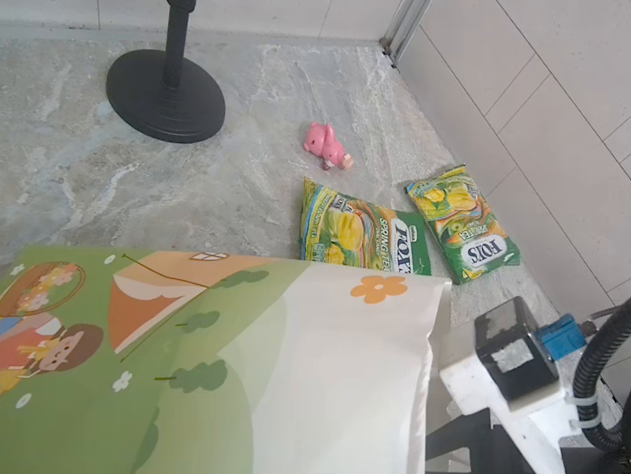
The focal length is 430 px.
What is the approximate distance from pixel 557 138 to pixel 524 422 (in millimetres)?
533

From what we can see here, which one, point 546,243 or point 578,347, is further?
point 546,243

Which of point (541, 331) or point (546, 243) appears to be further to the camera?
point (546, 243)

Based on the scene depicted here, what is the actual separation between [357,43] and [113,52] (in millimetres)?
365

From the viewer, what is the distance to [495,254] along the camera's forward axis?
1.879 feet

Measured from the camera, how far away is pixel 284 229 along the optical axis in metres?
0.496

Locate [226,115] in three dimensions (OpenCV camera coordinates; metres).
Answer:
(-0.099, -0.131, 0.554)

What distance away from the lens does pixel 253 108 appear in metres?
0.578

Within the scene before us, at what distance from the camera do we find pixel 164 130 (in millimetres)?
499

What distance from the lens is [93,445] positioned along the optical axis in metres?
0.185

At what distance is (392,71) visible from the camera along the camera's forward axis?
0.745 m

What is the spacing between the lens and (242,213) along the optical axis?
0.489 meters

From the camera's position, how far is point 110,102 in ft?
1.654

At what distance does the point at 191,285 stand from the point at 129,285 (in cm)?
4.3

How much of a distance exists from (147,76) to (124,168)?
0.113m

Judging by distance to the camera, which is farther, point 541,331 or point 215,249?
point 215,249

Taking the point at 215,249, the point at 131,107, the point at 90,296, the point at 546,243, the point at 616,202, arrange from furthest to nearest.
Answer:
the point at 546,243 → the point at 616,202 → the point at 131,107 → the point at 215,249 → the point at 90,296

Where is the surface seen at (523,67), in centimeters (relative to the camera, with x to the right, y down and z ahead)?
(31.2, -23.7, 61.5)

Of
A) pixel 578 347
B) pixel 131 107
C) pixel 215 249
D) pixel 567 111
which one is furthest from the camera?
pixel 567 111

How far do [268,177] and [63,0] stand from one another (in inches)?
10.34

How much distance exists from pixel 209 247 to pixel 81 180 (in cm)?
12.0

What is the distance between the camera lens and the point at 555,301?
2.108 feet

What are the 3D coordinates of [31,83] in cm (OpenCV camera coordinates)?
(-26.1, -13.4, 48.7)
